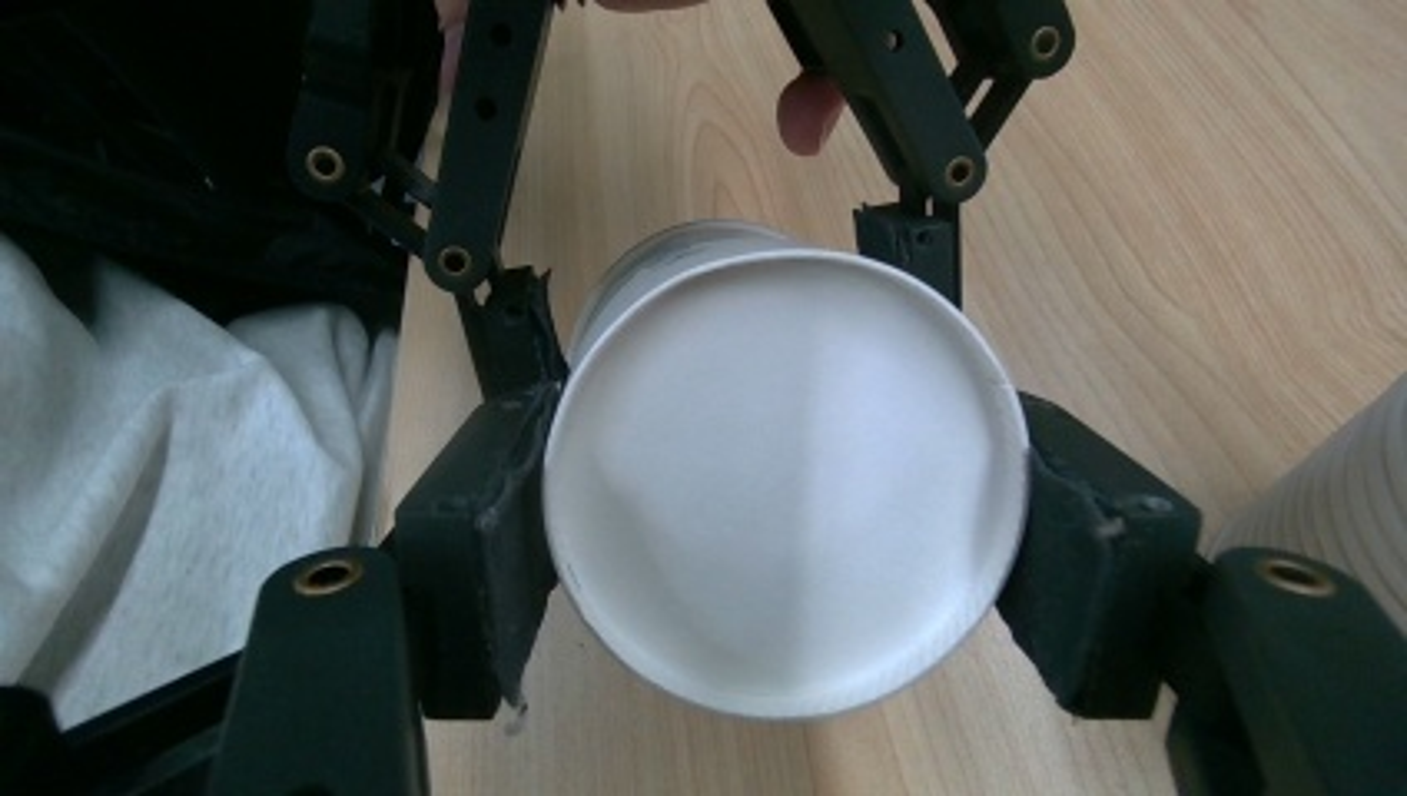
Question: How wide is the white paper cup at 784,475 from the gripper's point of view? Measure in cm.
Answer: About 5 cm, judging by the image.

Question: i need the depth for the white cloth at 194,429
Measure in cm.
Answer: The depth is 22 cm.

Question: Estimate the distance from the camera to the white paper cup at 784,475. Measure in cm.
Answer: Maybe 8 cm.

